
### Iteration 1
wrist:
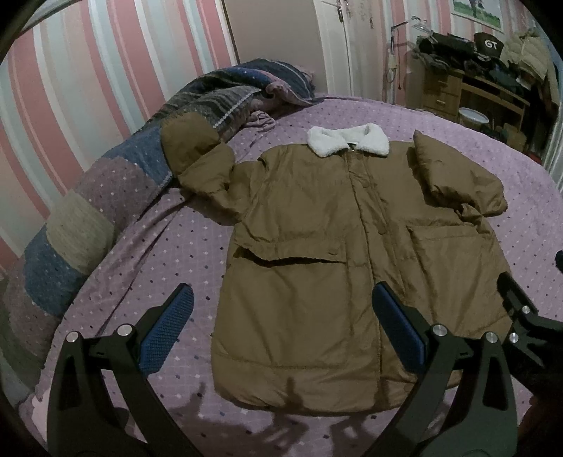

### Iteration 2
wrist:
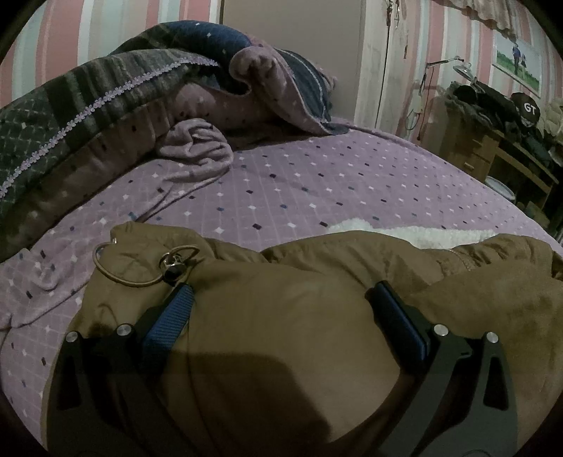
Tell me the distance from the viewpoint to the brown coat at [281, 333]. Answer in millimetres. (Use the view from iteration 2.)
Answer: 82mm
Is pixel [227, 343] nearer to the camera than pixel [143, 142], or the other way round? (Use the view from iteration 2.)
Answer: pixel [227, 343]
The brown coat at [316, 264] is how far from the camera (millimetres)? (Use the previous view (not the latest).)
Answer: 345mm
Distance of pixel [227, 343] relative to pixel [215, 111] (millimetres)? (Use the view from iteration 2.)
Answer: 327mm
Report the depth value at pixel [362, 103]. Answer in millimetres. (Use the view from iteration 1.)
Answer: 890mm
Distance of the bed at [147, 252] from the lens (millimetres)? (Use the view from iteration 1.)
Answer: 469mm
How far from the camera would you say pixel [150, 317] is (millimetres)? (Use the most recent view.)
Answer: 72mm
